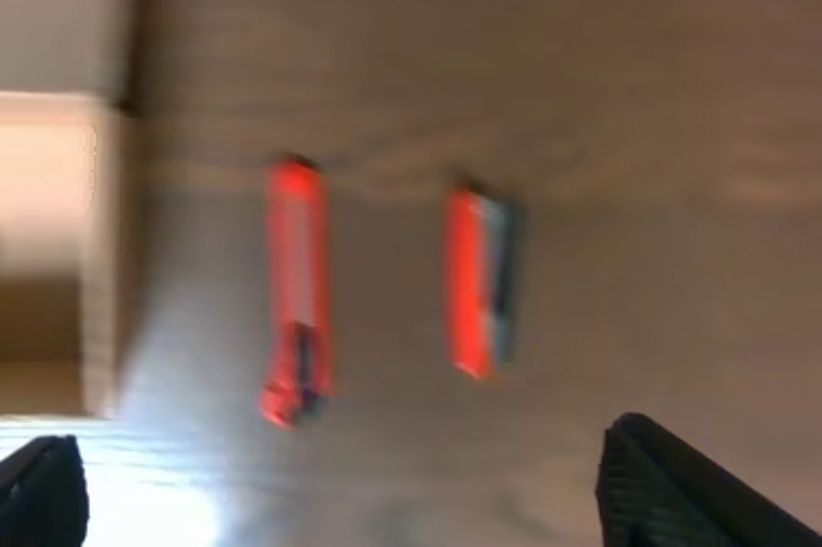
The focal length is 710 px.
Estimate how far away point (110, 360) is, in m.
0.297
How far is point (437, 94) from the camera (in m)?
0.412
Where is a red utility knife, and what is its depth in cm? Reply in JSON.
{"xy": [297, 386], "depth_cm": 40.8}
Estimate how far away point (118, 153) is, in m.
0.321
